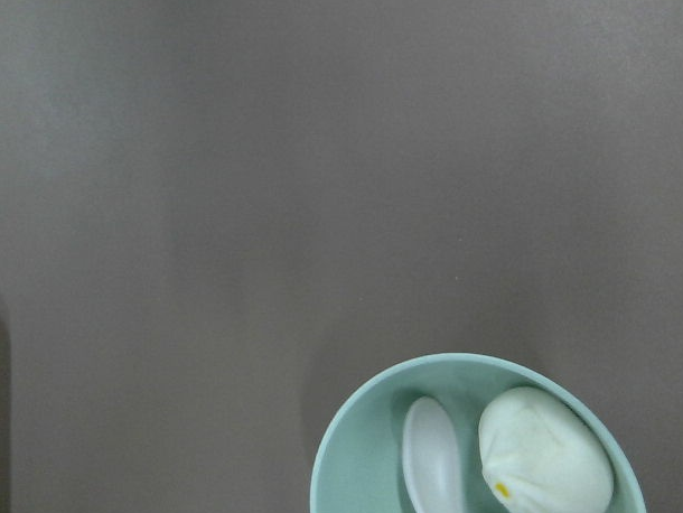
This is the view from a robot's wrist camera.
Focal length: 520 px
[request] How far does point column 422, row 383 lie from the point of view of this shot? Tell me briefly.
[reply] Somewhere near 24.6 centimetres.
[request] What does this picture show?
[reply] A pale green bowl on a plain grey-brown surface holds a white spoon-like object and a rounded white item with a small yellow mark.
[request] the depth at the bowl located at column 352, row 442? Tell me briefly.
[reply] Around 25.0 centimetres.
[request] Point column 196, row 167 vs point column 370, row 417, which is nearer the lens? Answer in a sentence.
[reply] It looks like point column 370, row 417 is nearer.
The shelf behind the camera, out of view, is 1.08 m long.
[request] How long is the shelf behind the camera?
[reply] The shelf is 1.08 m long.
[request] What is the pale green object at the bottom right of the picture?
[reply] A bowl
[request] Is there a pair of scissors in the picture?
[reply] No, there isn't.
